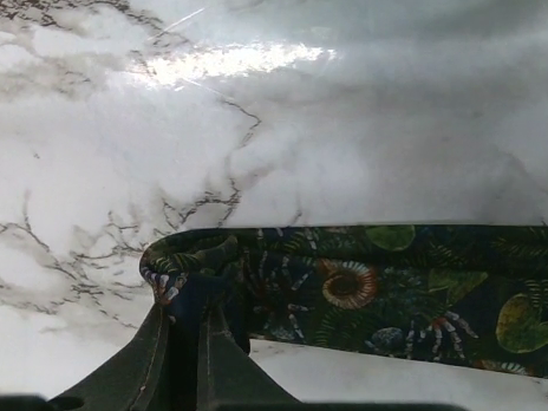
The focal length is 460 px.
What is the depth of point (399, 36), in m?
0.140
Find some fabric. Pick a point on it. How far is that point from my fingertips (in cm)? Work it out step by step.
Where the fingertips would meet: pixel (188, 316), depth ≈ 14.9 cm
Fabric: pixel (482, 297), depth ≈ 14.7 cm
Forward = object depth - fingertip depth = 14.7 - 14.9 = -0.2 cm
Right of the fingertips ≈ 9.4 cm
Down from the fingertips ≈ -0.6 cm
Distance = √(forward² + right² + down²) = √((-0.2)² + 9.4² + (-0.6)²) = 9.4 cm
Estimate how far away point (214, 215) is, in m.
0.176
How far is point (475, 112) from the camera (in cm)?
14.1
